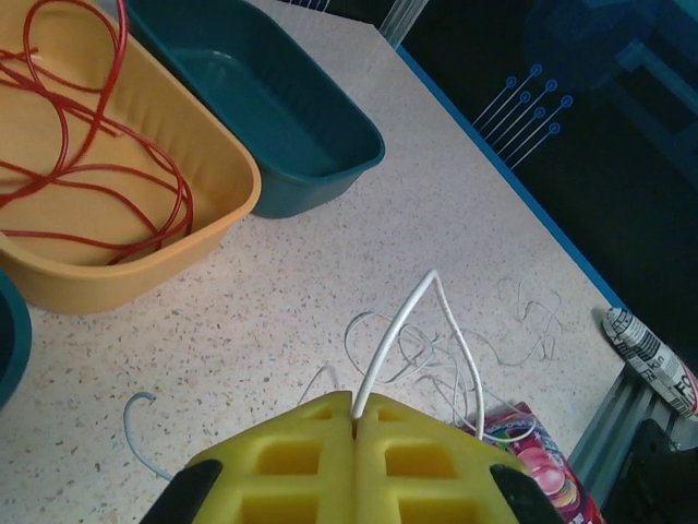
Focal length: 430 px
### If I'm looking through this camera, how far away is the spot at <110, 230>?
A: 161 mm
B: 53 mm
C: 92 mm
D: 282 mm
D

### Estimate how far from the lens the spot at <120, 142> is.
A: 329 mm
B: 193 mm
C: 958 mm
D: 562 mm
A

### How distant is the spot at <152, 417> from the spot at <549, 412>?
A: 356 mm
B: 191 mm
A

### Estimate the distance between the camera and the spot at <549, 412>.
A: 409 mm
B: 885 mm
C: 1913 mm
A

### Report the point-to-point distance between the spot at <120, 142> and the spot at <110, 230>.
A: 133 mm
B: 89 mm
B

### Could you estimate how far the spot at <152, 417> is from the camera?
A: 235 mm
B: 505 mm
A

### Compare the depth of the spot at <369, 209> and the spot at <239, 475>. Which is farther?
A: the spot at <239, 475>
B: the spot at <369, 209>
B

### need distance the spot at <430, 254> to the spot at <239, 475>
A: 293 mm
B: 415 mm
B

